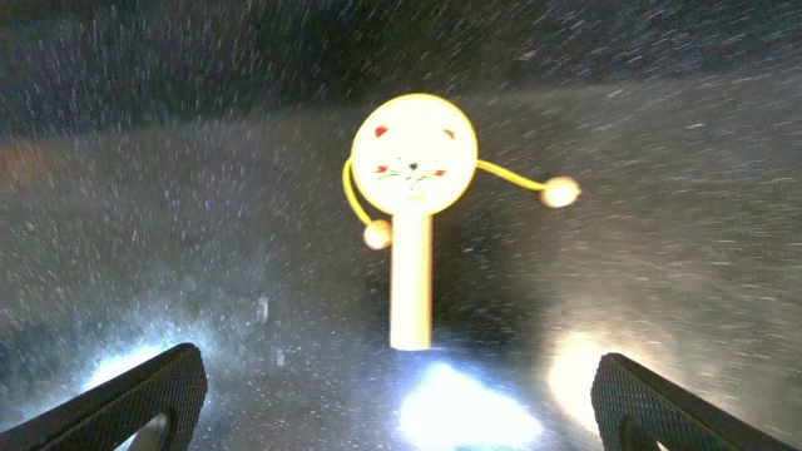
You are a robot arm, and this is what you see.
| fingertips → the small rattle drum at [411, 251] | 6.2 cm |
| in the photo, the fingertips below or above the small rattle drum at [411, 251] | below |
